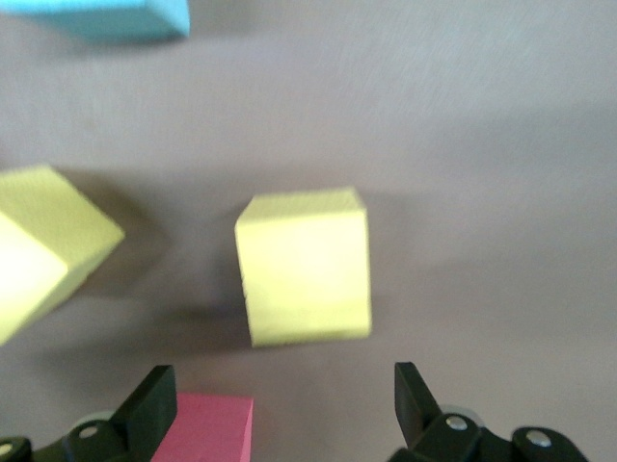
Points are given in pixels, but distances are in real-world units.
Input: Quick check: how far is the spot at pixel <254, 131> from the spot at pixel <171, 386>?
Output: About 0.139 m
Input: How far are the spot at pixel <460, 193> and the spot at pixel <535, 134> from each other?
Output: About 0.053 m
Input: Order the spot at pixel <171, 386> and the spot at pixel <602, 280> by distance to the camera: which is closest?
Output: The spot at pixel <171, 386>
